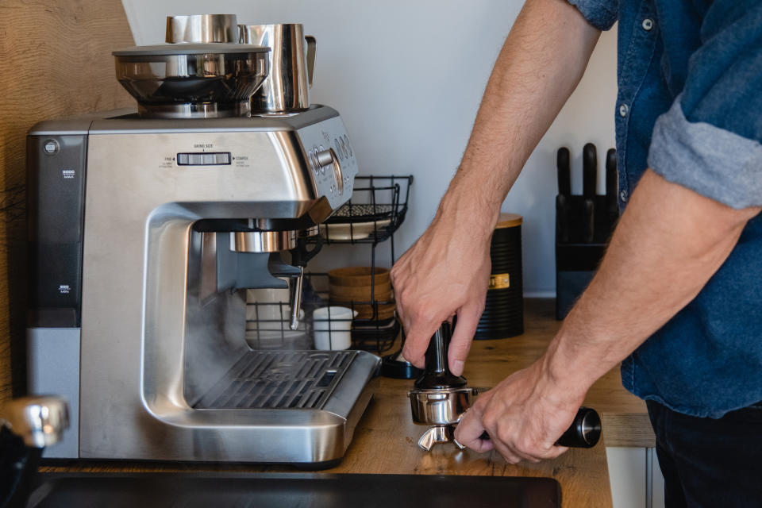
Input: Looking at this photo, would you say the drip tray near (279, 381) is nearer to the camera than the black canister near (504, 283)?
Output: yes
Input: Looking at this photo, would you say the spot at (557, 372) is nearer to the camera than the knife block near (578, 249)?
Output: yes
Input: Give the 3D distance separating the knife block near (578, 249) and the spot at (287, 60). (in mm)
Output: 483 mm
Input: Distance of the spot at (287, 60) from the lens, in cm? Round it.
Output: 149 cm
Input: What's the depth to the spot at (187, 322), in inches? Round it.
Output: 51 in
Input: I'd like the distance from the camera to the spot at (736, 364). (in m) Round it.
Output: 1.05 m
